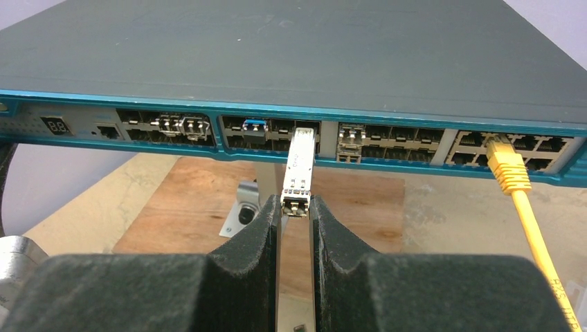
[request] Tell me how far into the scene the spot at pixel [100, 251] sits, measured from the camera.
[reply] 0.497 m
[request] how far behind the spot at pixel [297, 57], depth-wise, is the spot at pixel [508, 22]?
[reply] 0.045 m
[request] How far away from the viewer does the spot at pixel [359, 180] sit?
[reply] 0.509 m
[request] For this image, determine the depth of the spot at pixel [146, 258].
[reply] 0.035 m
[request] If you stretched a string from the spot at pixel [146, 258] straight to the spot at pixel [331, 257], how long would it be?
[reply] 0.053 m
